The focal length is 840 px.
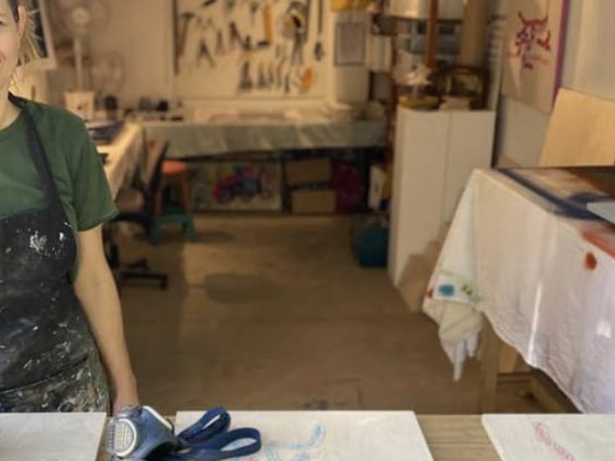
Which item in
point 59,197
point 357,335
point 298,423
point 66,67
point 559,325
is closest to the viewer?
point 298,423

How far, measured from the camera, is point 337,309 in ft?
12.5

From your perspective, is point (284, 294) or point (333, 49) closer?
point (284, 294)

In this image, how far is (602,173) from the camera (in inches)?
95.7

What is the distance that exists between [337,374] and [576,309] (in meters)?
1.35

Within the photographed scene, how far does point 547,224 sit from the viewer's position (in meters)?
2.05

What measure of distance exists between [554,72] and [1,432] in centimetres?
243

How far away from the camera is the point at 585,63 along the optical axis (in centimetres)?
276

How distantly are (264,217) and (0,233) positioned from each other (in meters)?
4.22

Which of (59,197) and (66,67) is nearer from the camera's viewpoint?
(59,197)

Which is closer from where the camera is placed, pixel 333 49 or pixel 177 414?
pixel 177 414

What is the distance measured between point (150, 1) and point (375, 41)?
1435mm

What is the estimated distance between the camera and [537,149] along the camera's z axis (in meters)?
3.29

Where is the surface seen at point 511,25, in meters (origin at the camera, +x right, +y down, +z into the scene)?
(0.80, -0.81, 3.40)

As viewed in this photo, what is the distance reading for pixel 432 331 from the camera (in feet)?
11.6

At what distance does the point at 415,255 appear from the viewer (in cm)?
397

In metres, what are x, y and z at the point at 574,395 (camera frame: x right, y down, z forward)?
(0.62, 0.38, 1.95)

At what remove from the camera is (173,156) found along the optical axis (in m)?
5.17

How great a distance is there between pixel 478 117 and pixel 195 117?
225cm

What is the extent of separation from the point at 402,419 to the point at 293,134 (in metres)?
4.23

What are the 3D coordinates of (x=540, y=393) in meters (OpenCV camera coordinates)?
(0.75, 0.52, 2.70)

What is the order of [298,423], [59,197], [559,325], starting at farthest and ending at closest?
[559,325] → [59,197] → [298,423]

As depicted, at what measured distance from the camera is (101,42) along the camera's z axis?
5.32m
